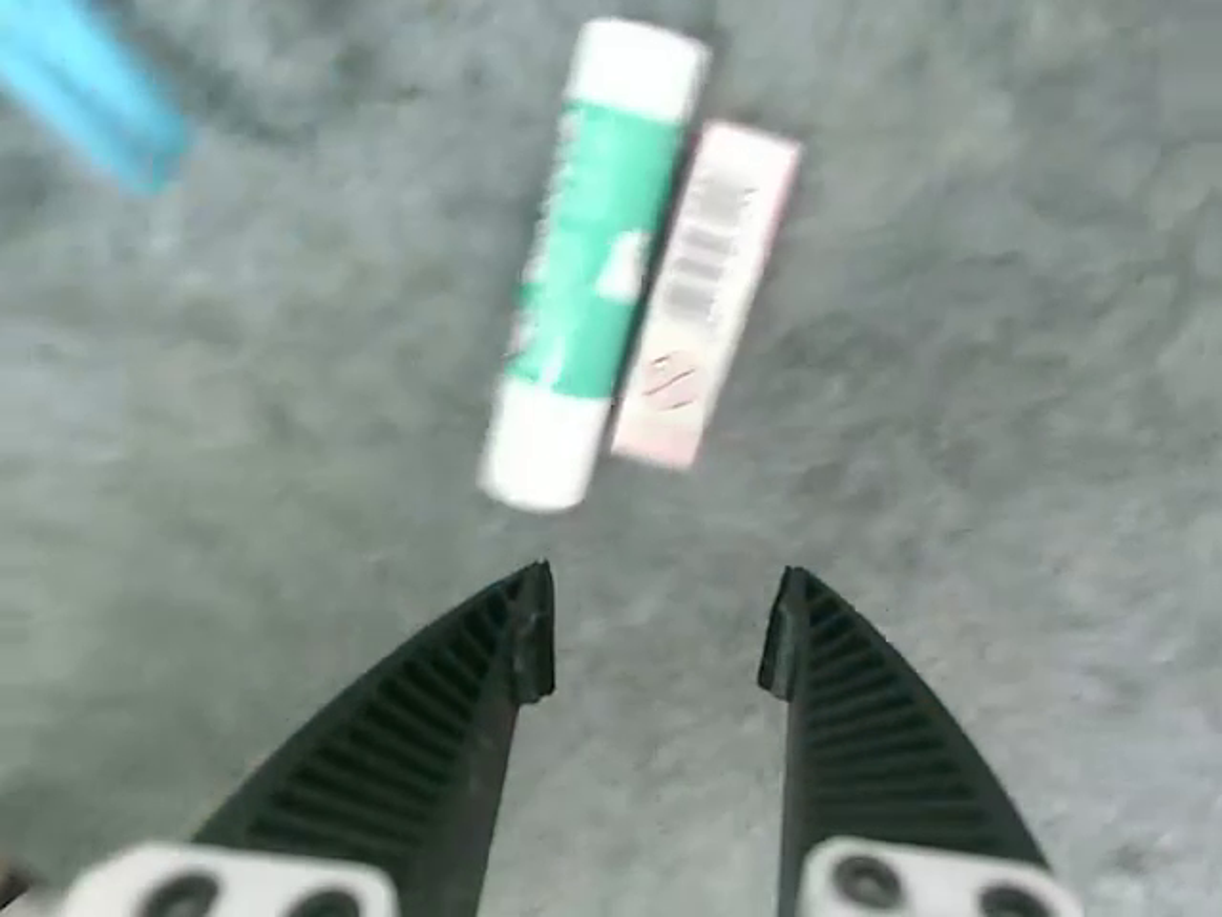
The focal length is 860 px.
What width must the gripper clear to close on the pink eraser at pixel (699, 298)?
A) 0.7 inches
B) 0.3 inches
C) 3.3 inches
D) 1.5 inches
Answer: A
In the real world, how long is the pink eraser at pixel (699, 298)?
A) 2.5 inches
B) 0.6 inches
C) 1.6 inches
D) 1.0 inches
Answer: A
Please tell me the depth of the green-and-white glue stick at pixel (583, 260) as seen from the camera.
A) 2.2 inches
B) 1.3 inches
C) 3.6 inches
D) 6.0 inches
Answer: D
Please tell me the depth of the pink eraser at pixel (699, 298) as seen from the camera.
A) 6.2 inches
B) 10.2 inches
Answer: A
